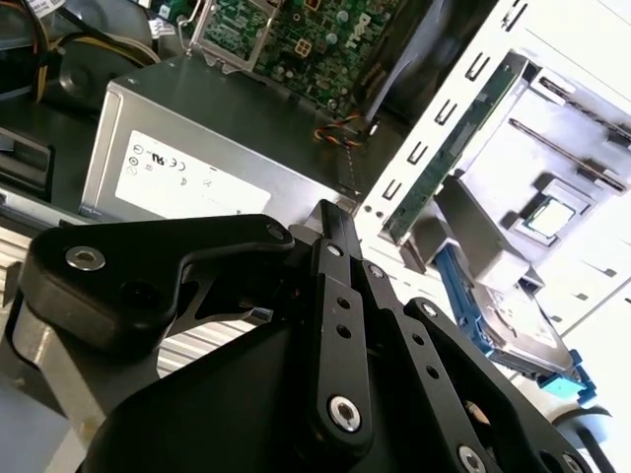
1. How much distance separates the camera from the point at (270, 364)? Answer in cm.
7.5 centimetres
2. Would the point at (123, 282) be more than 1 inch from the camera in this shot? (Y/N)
Y
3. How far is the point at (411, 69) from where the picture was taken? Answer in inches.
7.2 inches
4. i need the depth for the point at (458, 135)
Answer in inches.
11.4 inches
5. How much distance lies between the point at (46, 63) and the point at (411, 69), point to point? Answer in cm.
26.8 centimetres
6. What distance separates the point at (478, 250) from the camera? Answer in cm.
27.5 centimetres
